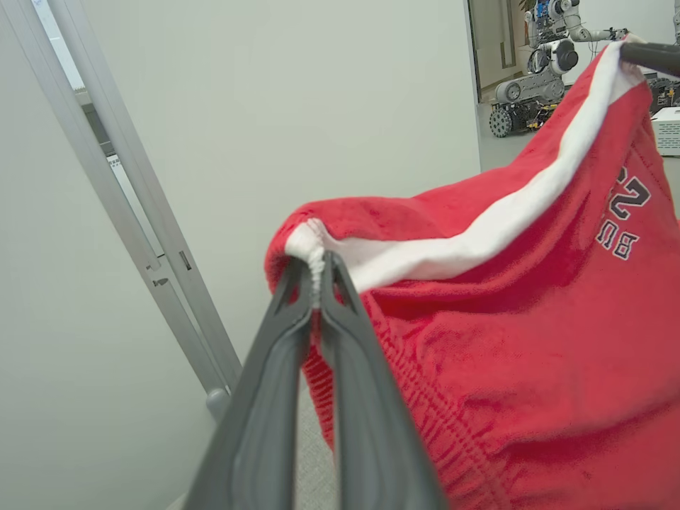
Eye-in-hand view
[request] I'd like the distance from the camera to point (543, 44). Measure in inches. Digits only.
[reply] 99.3
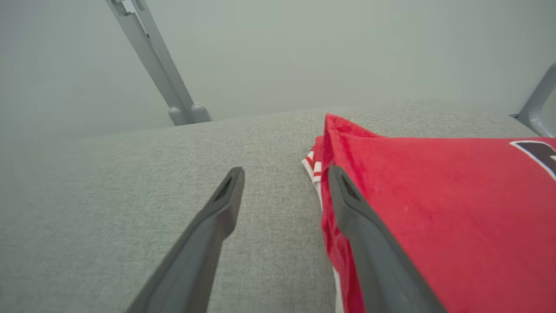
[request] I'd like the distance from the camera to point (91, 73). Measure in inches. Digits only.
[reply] 21.0
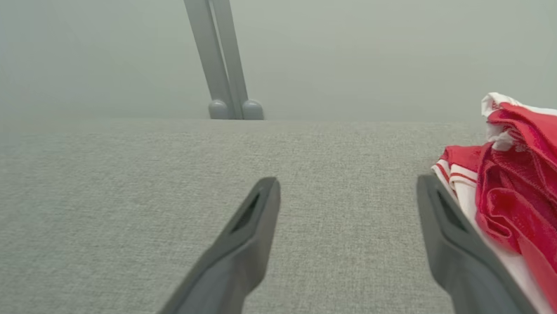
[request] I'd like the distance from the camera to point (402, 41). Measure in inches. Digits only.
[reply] 22.9
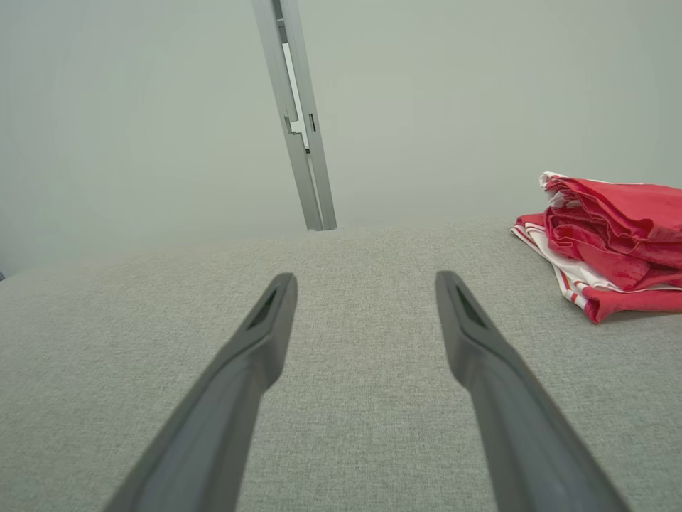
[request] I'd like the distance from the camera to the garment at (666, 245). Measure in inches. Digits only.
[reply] 10.2
